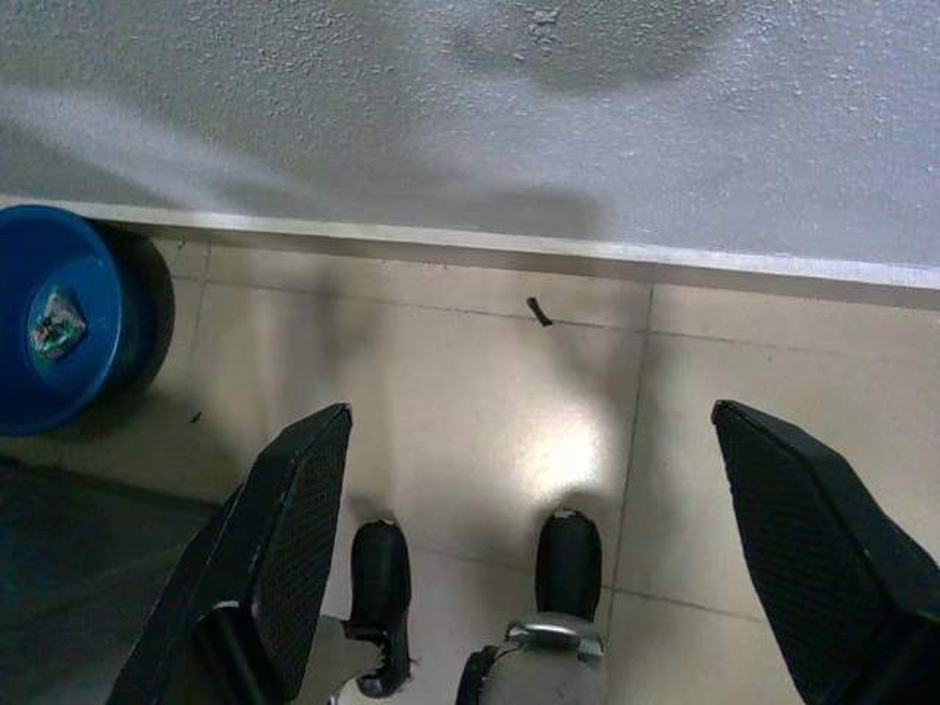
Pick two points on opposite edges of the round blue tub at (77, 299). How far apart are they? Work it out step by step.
Physical size ≈ 24.4 cm
Edge pixels: (77, 218), (77, 414)
Apparent size = 414 − 218 = 196 px
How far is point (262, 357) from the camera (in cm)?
78.6
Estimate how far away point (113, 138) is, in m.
0.485
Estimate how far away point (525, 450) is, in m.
0.695
